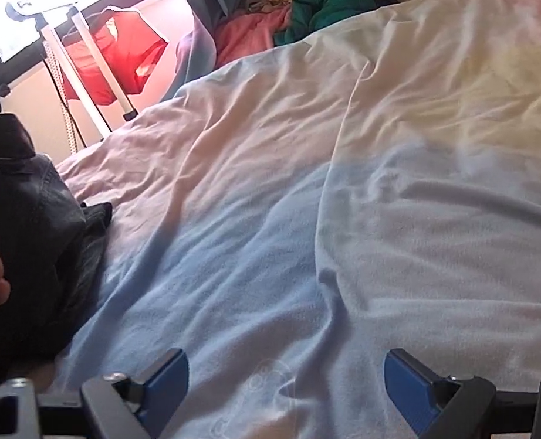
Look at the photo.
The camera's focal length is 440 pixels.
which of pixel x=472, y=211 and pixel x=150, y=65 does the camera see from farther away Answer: Pixel x=150, y=65.
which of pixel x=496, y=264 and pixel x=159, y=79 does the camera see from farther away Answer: Pixel x=159, y=79.
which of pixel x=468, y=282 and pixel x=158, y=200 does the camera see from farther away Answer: Pixel x=158, y=200.
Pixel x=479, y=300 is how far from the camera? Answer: 0.197 m.
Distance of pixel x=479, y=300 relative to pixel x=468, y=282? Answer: 0.018 m.
